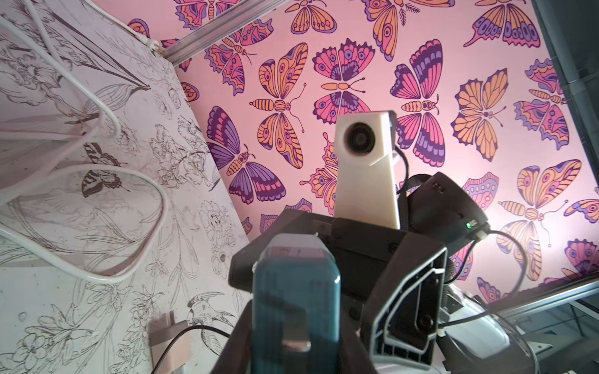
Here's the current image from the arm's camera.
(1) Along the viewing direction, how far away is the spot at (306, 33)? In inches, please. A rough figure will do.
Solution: 25 in
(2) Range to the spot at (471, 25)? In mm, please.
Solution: 588 mm
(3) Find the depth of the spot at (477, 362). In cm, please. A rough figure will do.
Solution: 34 cm
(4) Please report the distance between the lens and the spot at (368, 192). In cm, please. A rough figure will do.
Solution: 17 cm
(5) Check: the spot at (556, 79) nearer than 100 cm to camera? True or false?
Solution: true
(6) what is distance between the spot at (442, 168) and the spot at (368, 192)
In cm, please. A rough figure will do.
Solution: 58 cm
